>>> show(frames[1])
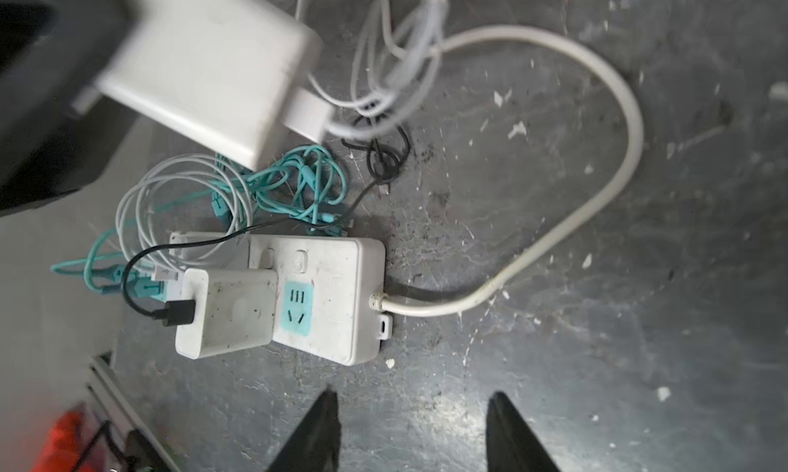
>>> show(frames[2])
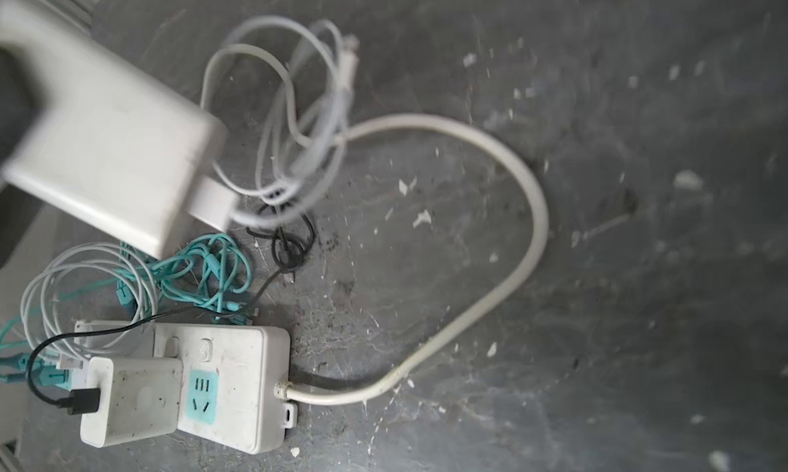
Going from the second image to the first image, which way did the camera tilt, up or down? Down
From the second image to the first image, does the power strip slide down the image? No
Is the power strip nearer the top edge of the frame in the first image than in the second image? Yes
